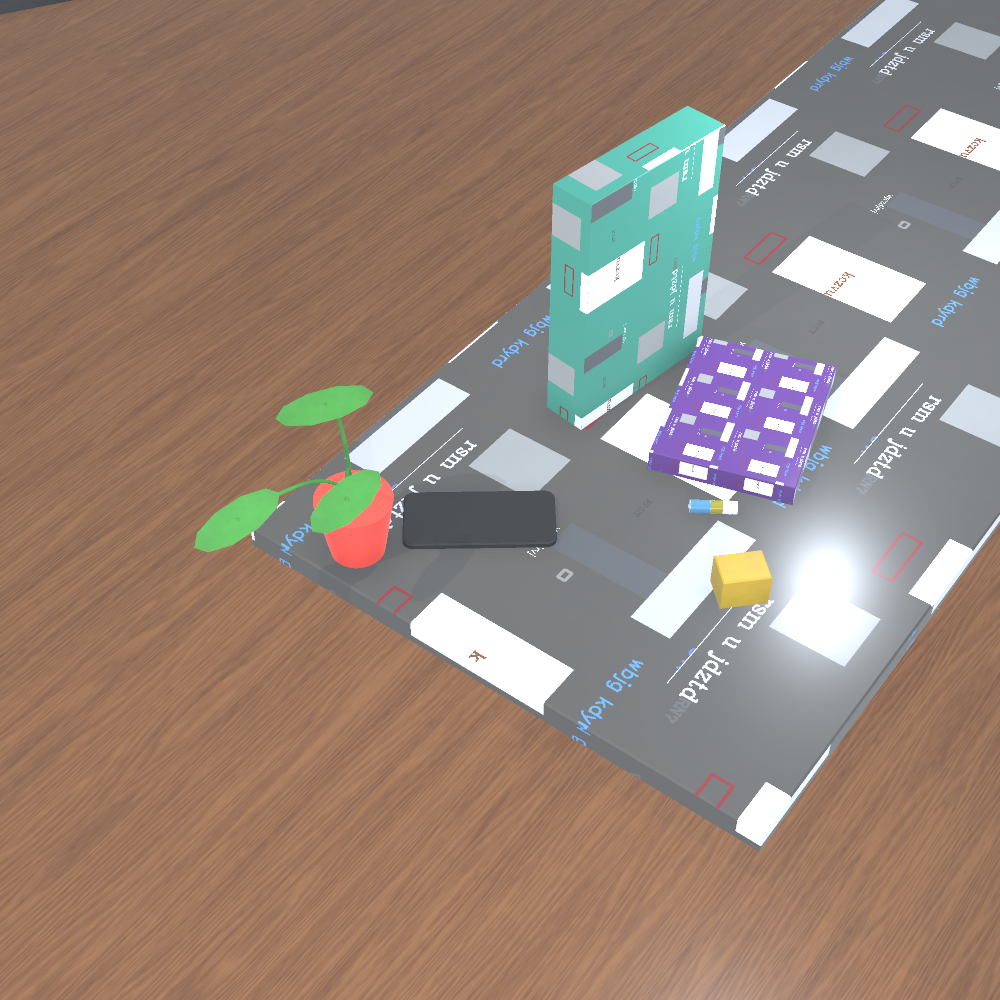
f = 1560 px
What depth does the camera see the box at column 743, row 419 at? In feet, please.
5.6 feet

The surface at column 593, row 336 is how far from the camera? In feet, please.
5.4 feet

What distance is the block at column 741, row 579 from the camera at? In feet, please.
5.0 feet

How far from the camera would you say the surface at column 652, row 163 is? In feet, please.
5.1 feet

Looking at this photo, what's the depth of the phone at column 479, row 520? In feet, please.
5.3 feet

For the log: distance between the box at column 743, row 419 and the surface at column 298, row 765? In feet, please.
3.2 feet

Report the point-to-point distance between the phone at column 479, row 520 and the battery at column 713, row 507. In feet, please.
0.8 feet

